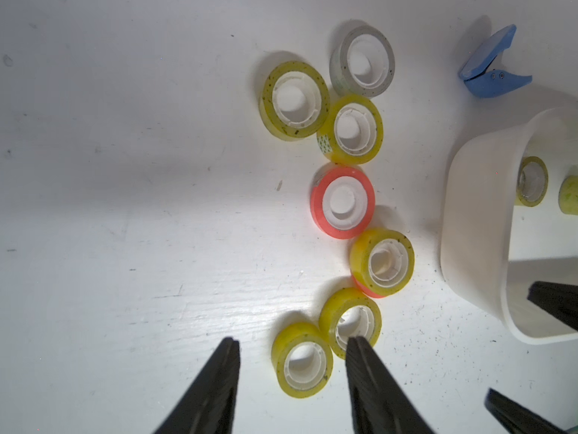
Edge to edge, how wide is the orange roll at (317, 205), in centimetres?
5.3
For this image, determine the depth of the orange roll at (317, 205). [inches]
7.6
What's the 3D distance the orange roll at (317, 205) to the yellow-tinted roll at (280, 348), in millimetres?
103
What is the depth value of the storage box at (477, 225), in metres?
0.197
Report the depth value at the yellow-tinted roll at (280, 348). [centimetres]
18.8
